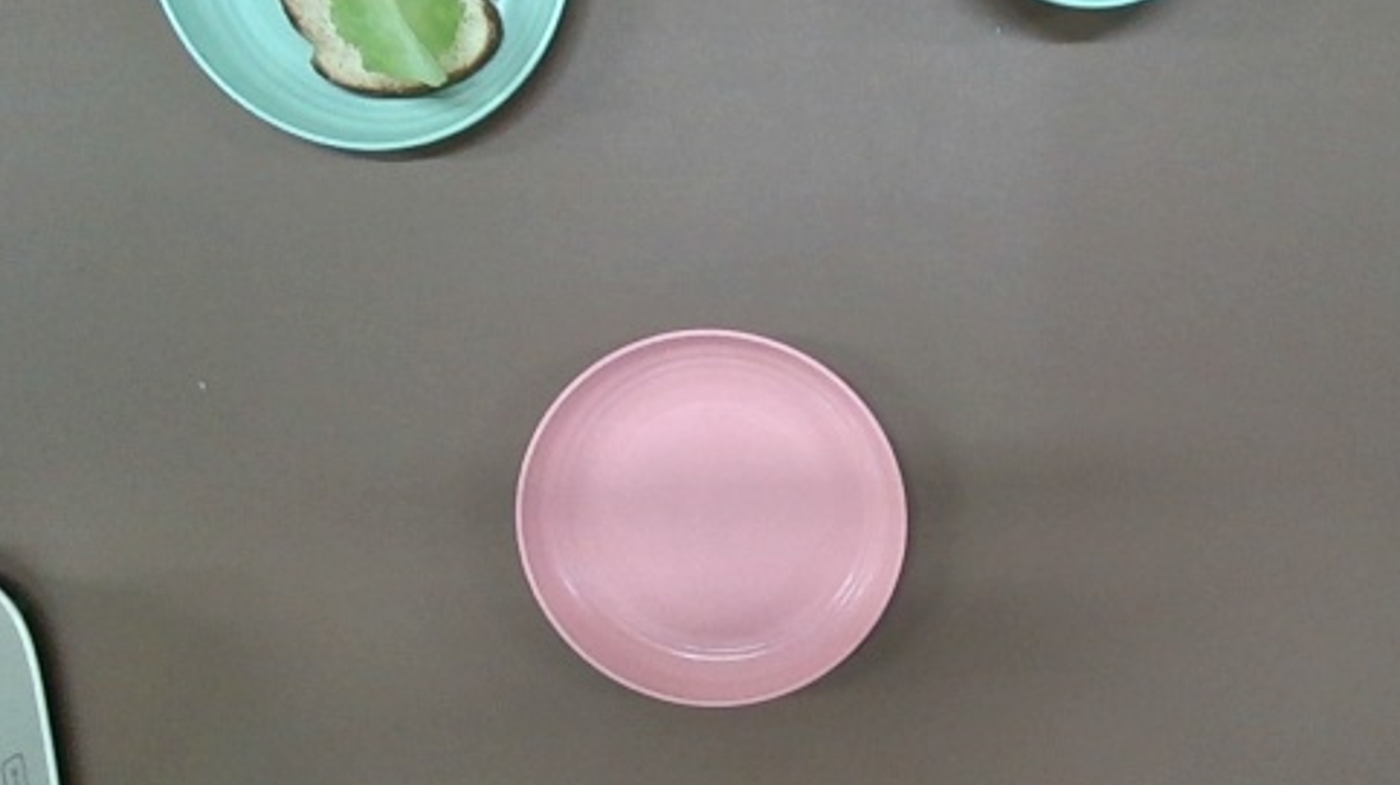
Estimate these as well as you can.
Grasp planning: width of the pink plate at (708, 519)? (Unit: centimeters) -> 19.9 cm
